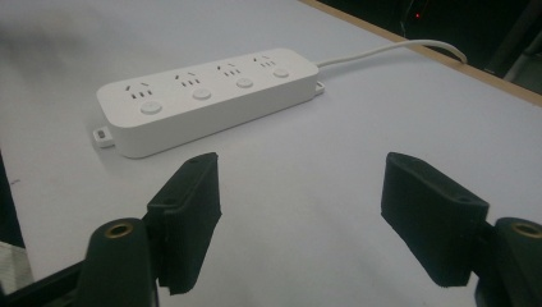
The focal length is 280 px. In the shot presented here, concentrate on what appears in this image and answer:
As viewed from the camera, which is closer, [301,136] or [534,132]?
[301,136]

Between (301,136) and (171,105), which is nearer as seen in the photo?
(171,105)

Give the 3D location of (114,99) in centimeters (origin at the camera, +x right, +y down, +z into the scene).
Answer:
(-12.2, -4.2, 21.6)

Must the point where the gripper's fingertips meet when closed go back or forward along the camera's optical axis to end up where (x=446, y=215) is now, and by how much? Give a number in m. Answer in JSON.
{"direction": "back", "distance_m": 0.040}

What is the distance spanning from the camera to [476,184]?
236mm

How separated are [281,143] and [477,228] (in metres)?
0.184

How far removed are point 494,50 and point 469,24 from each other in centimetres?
19.7

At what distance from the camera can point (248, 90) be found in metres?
0.246

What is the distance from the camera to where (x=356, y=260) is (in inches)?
6.87

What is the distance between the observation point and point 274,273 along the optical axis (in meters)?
0.163

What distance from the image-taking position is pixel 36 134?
222mm

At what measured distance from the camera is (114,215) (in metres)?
0.178

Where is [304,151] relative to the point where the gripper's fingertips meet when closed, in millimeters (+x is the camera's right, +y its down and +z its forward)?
(21, -8, 131)

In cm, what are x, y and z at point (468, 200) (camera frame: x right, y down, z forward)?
(5.1, 1.2, 7.1)

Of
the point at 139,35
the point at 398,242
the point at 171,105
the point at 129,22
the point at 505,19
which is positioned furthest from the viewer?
the point at 505,19

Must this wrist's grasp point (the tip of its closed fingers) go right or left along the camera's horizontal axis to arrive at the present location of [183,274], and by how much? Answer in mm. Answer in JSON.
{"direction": "left", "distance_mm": 31}

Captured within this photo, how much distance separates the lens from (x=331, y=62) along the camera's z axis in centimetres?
34.9

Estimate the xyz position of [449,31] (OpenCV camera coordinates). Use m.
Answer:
(1.030, -0.703, 1.589)

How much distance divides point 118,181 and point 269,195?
109mm

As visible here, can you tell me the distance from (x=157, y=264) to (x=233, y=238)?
109 mm

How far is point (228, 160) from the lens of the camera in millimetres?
226

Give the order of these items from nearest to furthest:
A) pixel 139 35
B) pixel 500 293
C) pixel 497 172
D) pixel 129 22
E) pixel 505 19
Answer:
pixel 500 293, pixel 497 172, pixel 139 35, pixel 129 22, pixel 505 19

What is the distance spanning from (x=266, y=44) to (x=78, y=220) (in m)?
0.324

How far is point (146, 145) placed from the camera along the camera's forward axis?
210mm

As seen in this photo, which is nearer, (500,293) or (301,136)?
(500,293)

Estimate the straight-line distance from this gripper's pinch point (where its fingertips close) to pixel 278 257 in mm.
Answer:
82

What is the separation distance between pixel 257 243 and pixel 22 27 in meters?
0.422
